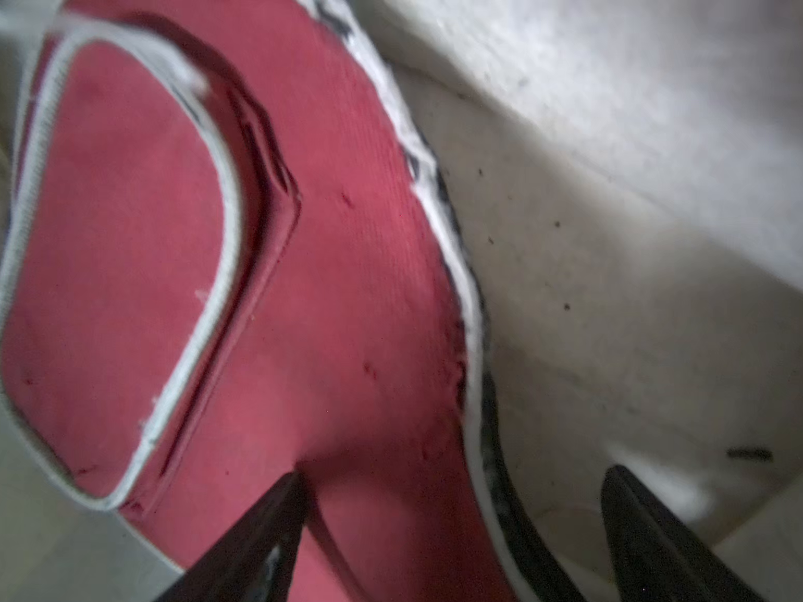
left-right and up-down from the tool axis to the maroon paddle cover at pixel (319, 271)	left by 1.3 inches and up by 2.1 inches
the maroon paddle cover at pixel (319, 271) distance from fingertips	2.6 inches
